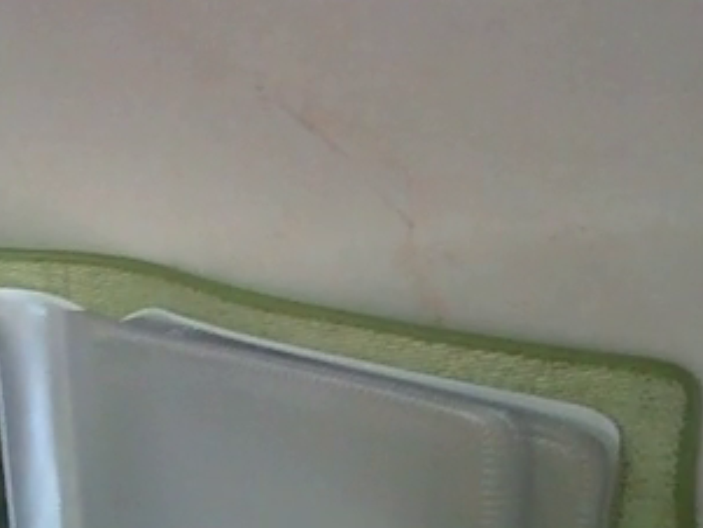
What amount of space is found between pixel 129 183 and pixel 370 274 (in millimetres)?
38

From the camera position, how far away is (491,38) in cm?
9.7

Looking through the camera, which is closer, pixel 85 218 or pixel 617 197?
pixel 617 197

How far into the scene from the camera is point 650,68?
90 millimetres

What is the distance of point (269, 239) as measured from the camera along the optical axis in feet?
0.38

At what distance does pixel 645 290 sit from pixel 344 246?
0.116 ft

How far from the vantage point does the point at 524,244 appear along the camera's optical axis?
0.10m

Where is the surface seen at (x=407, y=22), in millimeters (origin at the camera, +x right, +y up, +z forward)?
(6, 26, 101)

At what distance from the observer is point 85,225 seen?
0.13 m

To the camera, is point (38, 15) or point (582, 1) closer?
point (582, 1)

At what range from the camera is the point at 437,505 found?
109mm

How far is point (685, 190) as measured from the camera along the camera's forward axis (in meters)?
0.09

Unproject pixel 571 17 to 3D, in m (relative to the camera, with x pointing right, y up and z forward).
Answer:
(0.022, 0.024, 0.093)

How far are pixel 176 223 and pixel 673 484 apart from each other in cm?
7.0

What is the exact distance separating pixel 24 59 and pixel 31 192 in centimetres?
2.0

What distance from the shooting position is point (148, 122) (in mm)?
122

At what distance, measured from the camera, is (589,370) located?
0.10 metres

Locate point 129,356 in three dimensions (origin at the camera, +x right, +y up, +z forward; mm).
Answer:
(-31, -13, 125)

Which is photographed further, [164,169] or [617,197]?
[164,169]
